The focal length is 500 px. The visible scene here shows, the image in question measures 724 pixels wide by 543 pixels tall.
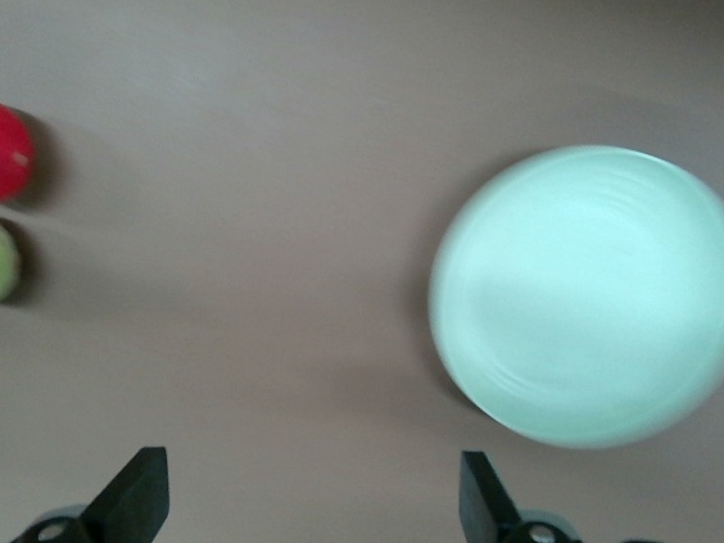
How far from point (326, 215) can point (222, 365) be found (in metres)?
0.153

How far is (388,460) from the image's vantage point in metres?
0.422

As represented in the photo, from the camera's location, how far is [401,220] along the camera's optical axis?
0.387 metres

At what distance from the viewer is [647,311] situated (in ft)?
1.275

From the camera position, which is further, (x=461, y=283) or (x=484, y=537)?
(x=461, y=283)

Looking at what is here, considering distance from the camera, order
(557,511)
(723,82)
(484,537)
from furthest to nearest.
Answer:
(557,511) → (723,82) → (484,537)

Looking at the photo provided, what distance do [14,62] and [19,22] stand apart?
0.029m

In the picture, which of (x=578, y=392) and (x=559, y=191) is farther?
(x=578, y=392)

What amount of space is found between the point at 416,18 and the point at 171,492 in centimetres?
44.0

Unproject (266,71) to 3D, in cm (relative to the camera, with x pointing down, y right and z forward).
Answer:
(-15.0, -7.1, 37.1)

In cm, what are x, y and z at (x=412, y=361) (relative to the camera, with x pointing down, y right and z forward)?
(7.4, 4.1, 40.7)

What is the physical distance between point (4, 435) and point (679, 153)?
60.3 centimetres

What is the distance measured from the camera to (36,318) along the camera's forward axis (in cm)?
40.8

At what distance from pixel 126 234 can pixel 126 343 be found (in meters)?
0.092

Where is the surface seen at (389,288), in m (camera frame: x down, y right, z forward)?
(0.013, 0.022, 0.397)

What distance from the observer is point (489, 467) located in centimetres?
13.4

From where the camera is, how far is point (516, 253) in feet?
1.256

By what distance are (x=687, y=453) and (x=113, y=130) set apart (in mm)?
534

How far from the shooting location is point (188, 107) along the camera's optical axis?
377mm

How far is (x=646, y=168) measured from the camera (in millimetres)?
362

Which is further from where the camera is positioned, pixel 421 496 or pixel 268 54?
pixel 421 496

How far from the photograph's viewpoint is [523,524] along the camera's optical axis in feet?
0.360

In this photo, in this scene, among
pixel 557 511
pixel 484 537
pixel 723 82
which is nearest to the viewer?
pixel 484 537
